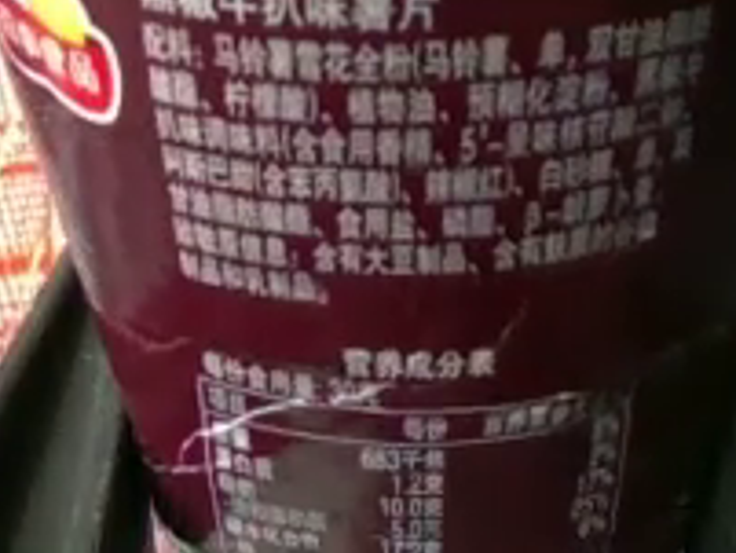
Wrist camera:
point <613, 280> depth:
7.3cm
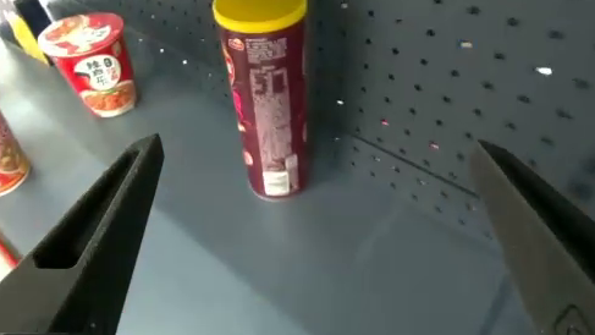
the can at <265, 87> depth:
33.0cm
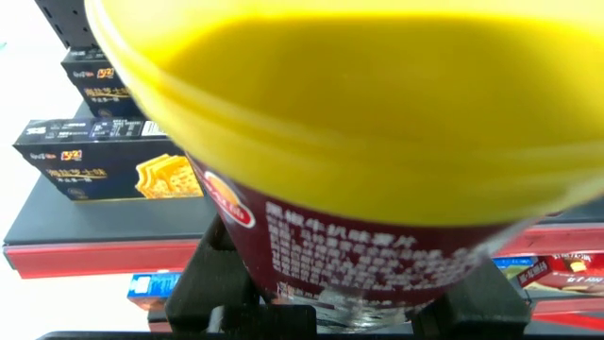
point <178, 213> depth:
36.7cm
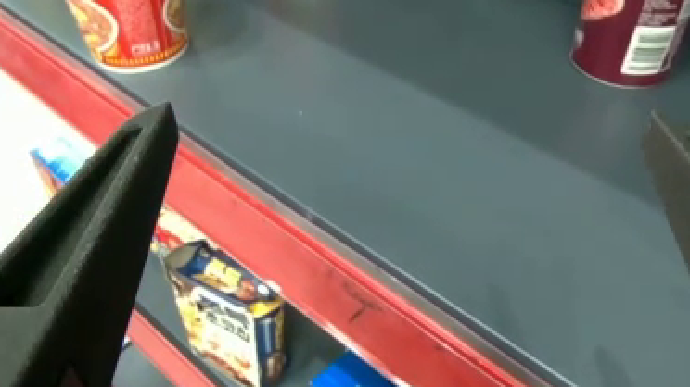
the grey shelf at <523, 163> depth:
37.7cm
